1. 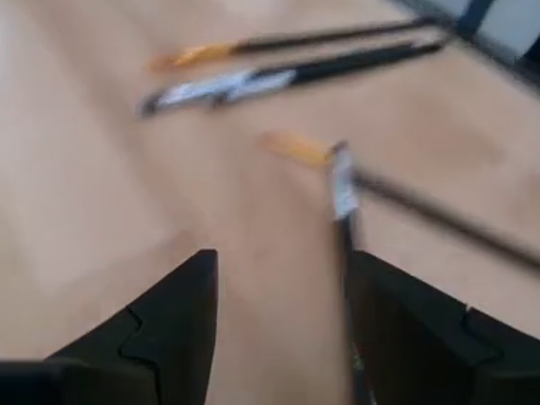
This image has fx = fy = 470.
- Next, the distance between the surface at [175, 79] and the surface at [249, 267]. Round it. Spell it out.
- Ten centimetres.
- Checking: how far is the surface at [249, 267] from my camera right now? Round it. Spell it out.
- Fourteen centimetres.
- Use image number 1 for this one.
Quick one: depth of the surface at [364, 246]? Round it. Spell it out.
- Sixteen centimetres.
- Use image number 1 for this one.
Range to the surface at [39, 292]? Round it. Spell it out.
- Thirteen centimetres.
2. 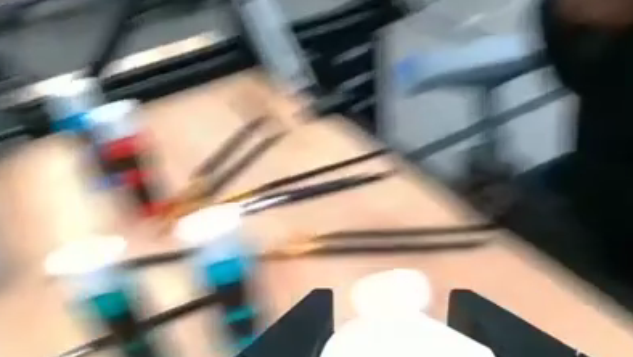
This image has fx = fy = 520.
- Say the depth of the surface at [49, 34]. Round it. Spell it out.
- Three hundred seventy-five centimetres.
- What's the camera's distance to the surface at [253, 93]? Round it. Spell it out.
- Sixty-six centimetres.
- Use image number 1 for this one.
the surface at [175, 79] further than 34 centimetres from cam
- No.
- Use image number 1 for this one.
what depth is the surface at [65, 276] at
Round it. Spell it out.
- Thirteen centimetres.
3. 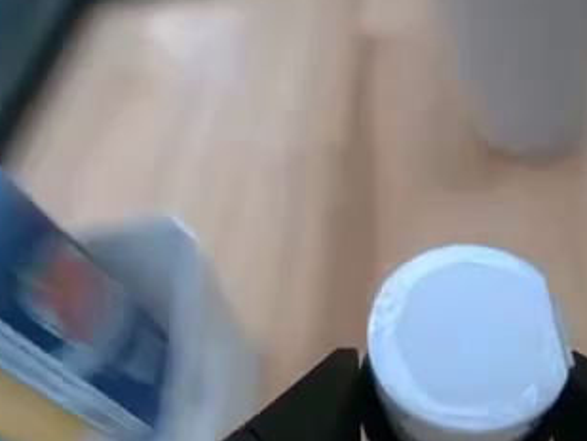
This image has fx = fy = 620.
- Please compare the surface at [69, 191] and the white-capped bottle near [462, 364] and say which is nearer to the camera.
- The white-capped bottle near [462, 364].
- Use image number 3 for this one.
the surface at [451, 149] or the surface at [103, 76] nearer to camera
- The surface at [451, 149].
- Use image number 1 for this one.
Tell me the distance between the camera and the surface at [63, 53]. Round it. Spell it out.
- Twenty centimetres.
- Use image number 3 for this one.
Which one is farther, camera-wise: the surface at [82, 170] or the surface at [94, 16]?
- The surface at [94, 16].
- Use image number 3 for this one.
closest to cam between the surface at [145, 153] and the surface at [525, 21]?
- The surface at [525, 21].
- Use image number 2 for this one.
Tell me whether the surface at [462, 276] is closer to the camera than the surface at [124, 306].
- No.
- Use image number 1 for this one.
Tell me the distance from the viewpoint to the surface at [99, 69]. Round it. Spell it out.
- Twenty centimetres.
